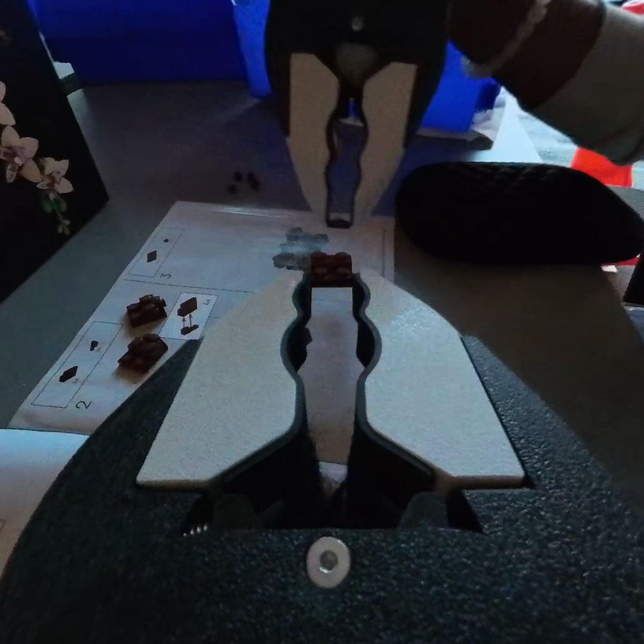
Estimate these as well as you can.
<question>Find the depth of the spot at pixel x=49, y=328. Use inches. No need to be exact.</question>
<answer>About 8 inches</answer>
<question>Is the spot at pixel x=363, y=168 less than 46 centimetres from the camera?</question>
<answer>Yes</answer>
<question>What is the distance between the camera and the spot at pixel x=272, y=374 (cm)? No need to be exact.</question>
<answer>About 9 centimetres</answer>
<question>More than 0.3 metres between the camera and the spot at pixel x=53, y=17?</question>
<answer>Yes</answer>
